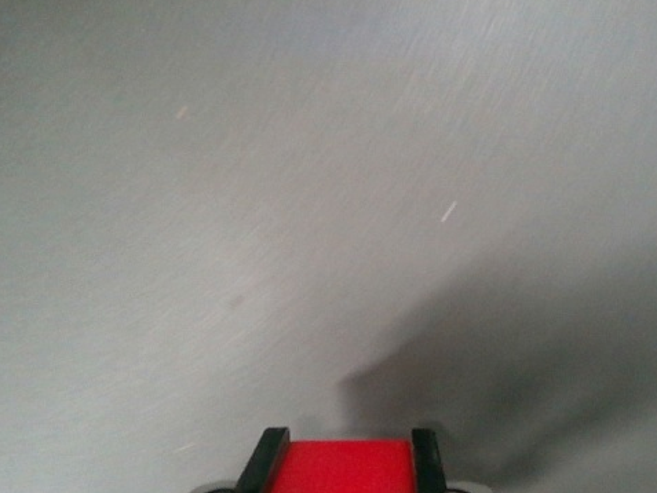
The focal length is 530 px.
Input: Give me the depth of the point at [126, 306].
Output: 18.6 centimetres
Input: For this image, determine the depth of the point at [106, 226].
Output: 18.3 centimetres
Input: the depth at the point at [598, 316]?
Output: 14.2 centimetres
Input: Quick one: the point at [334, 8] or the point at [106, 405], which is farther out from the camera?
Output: the point at [106, 405]
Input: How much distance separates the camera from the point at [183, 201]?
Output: 17.4 centimetres
